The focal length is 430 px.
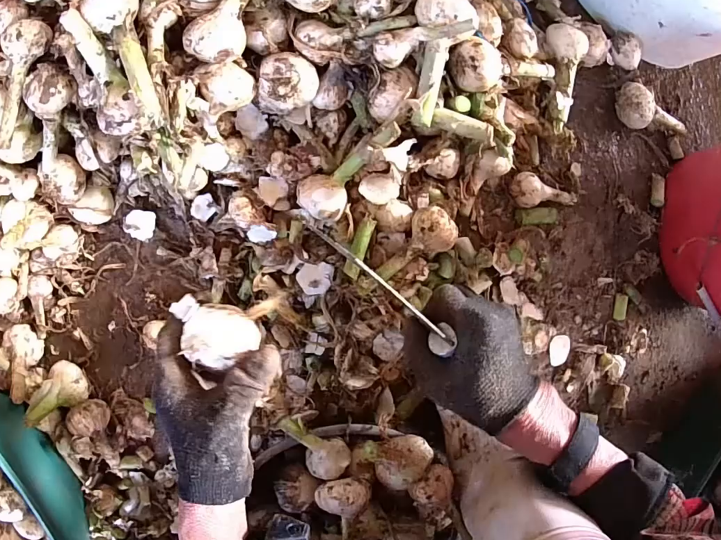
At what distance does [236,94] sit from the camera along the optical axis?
338 millimetres

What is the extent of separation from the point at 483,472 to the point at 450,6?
0.405m

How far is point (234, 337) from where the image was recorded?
0.852 feet

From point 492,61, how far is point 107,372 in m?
0.562

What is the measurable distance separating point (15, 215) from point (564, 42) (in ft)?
2.031

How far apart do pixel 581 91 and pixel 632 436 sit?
1.528 ft

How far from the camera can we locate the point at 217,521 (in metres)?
0.235

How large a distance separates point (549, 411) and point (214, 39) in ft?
1.236

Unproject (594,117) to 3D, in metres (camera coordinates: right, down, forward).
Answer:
(0.295, -0.189, 0.449)

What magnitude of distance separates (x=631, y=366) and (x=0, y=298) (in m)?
0.807

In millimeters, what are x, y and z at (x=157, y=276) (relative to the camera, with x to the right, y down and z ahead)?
(-233, 6, 456)

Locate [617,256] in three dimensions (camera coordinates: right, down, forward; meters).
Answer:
(0.322, -0.020, 0.465)

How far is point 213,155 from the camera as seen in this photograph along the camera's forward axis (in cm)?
37.6

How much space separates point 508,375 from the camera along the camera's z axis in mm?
277

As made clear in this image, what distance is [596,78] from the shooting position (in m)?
0.444

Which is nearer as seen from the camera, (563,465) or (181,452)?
(181,452)

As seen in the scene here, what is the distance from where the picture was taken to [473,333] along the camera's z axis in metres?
0.273

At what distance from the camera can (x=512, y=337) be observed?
278 mm

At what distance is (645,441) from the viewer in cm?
49.1
